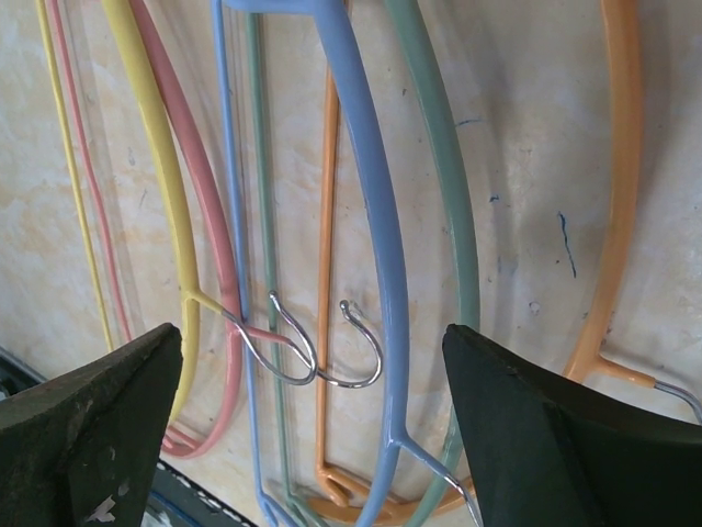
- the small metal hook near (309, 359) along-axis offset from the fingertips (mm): 50
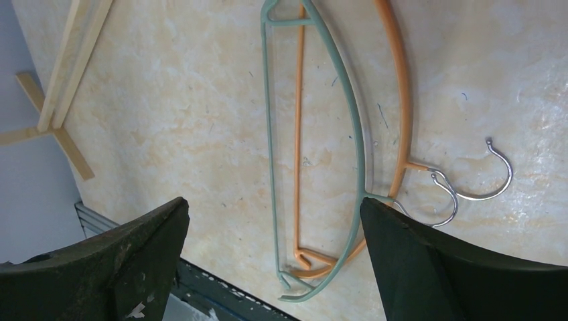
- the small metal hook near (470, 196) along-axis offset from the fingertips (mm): 58
